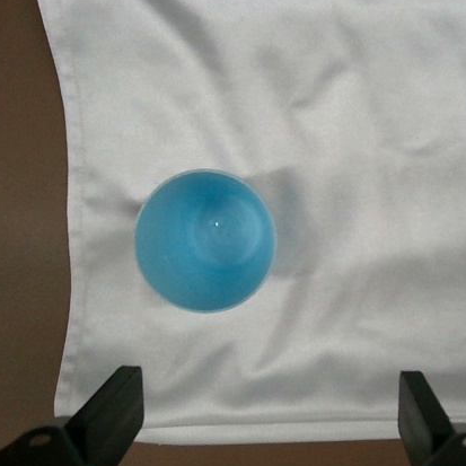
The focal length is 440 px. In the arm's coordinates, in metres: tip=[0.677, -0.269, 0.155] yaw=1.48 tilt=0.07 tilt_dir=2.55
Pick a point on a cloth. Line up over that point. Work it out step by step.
Cloth: pixel (437, 115)
Spot straight below the gripper: (278, 305)
Offset right in the image ≈ 0.116 m
Offset up in the image ≈ 0.133 m
Image right, in the arm's axes = (cos(yaw), sin(yaw)) = (cos(1.48), sin(1.48)) = (0.091, 0.996)
Image up, in the arm's axes = (-sin(yaw), cos(yaw)) = (-0.996, 0.091)
Move = offset right × image right + offset up × image up = 0.116 × (0.091, 0.996) + 0.133 × (-0.996, 0.091) = (-0.122, 0.128) m
Goal = tip + move = (0.677, -0.269) + (-0.122, 0.128) = (0.555, -0.141) m
Distance to move = √((-0.122)² + 0.128²) = 0.177 m
Already lined up (within 0.02 m)? 0.177 ≥ 0.02, so no
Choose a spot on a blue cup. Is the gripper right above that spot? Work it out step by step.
Blue cup: pixel (203, 228)
Spot straight below the gripper: (278, 305)
Offset right in the image ≈ -0.052 m
Offset up in the image ≈ 0.056 m
Image right, in the arm's axes = (cos(yaw), sin(yaw)) = (cos(1.48), sin(1.48)) = (0.091, 0.996)
Image up, in the arm's axes = (-sin(yaw), cos(yaw)) = (-0.996, 0.091)
Move = offset right × image right + offset up × image up = -0.052 × (0.091, 0.996) + 0.056 × (-0.996, 0.091) = (-0.061, -0.047) m
Goal = tip + move = (0.677, -0.269) + (-0.061, -0.047) = (0.616, -0.316) m
Distance to move = √((-0.061)² + (-0.047)²) = 0.077 m
Lined up (within 0.02 m)? 0.077 ≥ 0.02, so no
